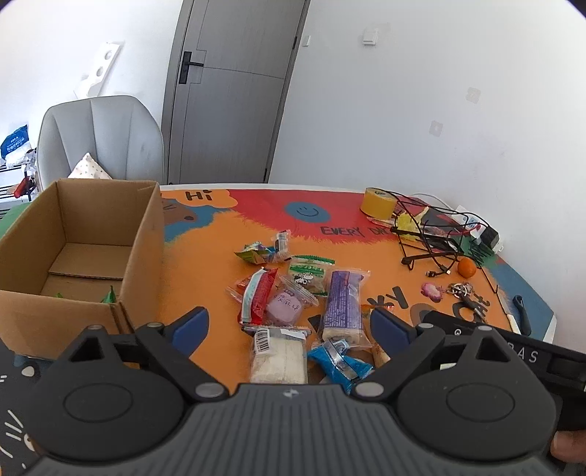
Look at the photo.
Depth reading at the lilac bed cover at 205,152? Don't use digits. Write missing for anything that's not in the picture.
missing
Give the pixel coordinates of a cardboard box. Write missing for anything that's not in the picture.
79,256
